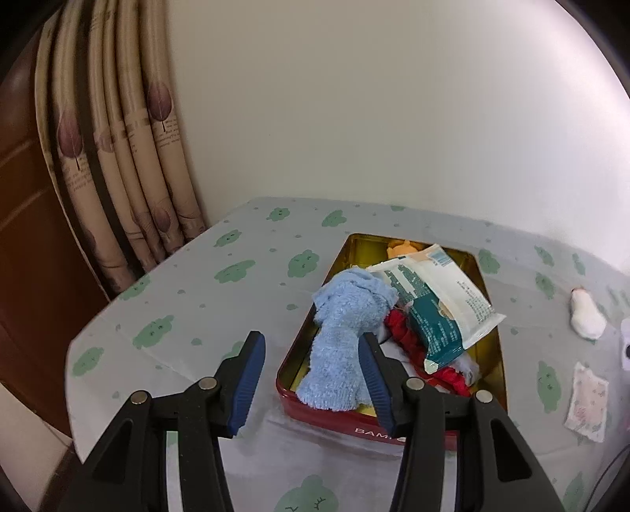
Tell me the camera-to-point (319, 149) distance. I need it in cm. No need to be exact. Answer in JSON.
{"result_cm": 50}
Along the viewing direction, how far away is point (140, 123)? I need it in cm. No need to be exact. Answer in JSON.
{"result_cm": 46}
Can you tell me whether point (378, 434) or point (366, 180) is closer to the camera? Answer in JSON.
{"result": "point (378, 434)"}
